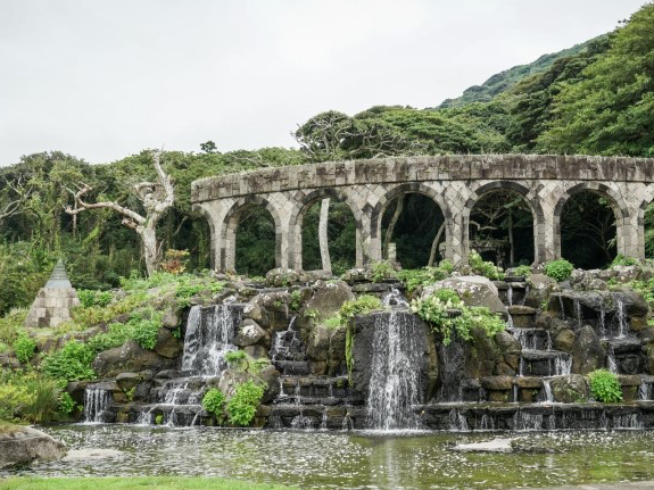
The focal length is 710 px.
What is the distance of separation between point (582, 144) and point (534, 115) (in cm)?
696

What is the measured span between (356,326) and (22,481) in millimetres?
9113

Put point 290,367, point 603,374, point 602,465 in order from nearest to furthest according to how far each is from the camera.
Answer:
point 602,465
point 603,374
point 290,367

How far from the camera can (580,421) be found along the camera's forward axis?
14.2 metres

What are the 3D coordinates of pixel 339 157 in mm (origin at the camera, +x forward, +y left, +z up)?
(35660, -662, 4324)

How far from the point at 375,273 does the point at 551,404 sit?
863cm

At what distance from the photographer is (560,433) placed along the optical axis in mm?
13362

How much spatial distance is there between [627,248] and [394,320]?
12370mm

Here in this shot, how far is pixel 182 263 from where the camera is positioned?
1483 inches

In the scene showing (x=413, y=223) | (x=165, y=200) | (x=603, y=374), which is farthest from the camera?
(x=413, y=223)

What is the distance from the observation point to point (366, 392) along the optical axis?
1596 centimetres

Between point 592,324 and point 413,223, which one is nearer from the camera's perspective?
point 592,324

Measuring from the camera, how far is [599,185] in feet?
81.3

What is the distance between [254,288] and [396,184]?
6.55 m

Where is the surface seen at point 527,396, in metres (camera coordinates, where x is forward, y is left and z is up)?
(15.33, -4.43, -3.35)

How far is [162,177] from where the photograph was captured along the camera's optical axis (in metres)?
31.8

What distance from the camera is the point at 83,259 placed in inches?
1420

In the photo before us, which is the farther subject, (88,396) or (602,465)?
(88,396)

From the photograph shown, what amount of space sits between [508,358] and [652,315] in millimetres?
4622

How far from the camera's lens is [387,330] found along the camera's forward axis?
1655 cm

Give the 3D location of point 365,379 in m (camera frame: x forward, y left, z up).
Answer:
(16.07, -0.88, -3.05)

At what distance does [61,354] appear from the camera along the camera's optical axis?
19187mm

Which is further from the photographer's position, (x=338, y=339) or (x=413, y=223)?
(x=413, y=223)
